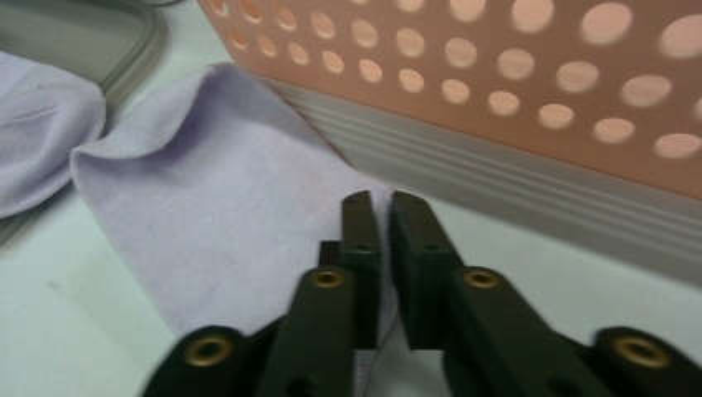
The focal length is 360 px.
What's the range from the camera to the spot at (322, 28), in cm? 11.7 cm
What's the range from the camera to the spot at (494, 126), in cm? 11.9 cm
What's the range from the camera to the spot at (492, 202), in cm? 11.9 cm
